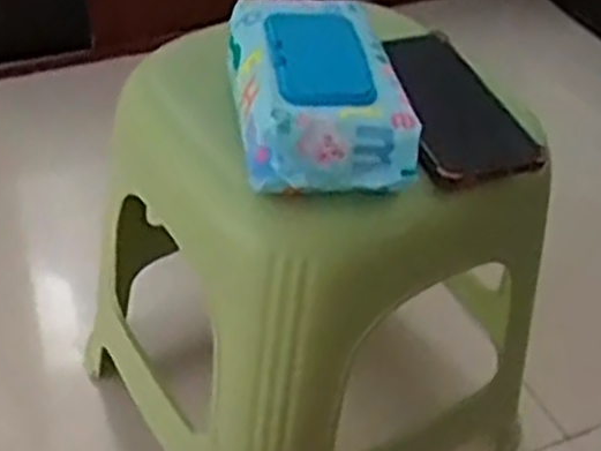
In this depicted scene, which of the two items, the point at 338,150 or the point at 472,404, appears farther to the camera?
the point at 472,404

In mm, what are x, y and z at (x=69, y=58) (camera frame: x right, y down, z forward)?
(-315, -228, 1242)

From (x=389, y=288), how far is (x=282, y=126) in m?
0.16

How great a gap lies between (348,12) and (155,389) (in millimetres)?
348

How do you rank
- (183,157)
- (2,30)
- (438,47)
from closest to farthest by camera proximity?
(183,157), (438,47), (2,30)

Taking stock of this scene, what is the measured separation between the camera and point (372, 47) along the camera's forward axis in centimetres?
60.8

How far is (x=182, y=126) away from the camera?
65.1 centimetres

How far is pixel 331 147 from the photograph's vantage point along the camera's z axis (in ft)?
1.80

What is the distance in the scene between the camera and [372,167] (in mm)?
555

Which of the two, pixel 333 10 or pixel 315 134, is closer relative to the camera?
pixel 315 134

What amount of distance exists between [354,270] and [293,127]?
0.392 feet

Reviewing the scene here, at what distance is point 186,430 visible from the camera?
0.72m

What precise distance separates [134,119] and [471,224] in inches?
9.82

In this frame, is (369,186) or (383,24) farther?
(383,24)

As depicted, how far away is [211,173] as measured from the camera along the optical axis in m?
0.61

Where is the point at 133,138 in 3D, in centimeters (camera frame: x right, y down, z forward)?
(-11.9, -6.2, 65.0)

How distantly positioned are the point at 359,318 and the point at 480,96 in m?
0.20

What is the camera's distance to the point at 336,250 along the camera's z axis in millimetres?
596

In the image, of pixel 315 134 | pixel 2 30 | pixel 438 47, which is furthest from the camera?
pixel 2 30

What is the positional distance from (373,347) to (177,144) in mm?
382

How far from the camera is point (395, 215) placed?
602 mm

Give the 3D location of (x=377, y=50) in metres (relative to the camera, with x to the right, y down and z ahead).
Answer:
(0.051, -0.116, 0.604)

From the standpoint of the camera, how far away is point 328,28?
0.61 metres
